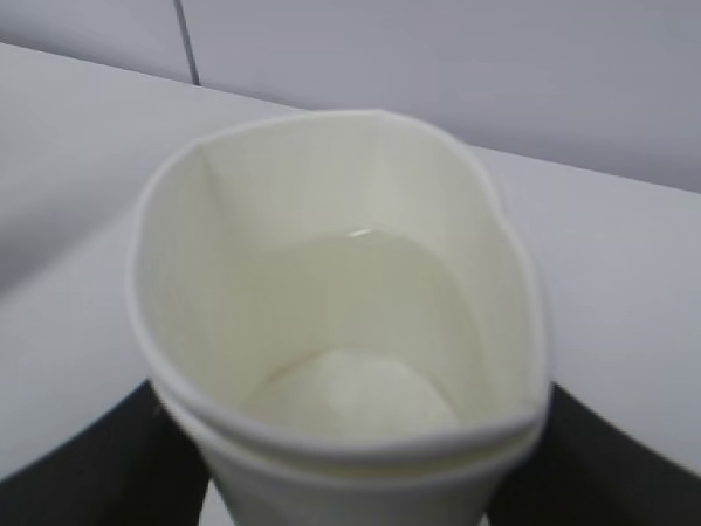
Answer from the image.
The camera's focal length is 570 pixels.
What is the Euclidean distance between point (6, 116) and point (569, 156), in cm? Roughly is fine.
Roughly 39 centimeters
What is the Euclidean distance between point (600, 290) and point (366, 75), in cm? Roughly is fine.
Roughly 20 centimeters
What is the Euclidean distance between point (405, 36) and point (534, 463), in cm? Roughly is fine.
Roughly 29 centimeters
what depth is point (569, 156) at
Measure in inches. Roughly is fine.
Roughly 13 inches
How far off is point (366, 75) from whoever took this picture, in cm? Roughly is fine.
Roughly 35 centimeters
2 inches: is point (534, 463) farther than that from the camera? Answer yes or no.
Yes
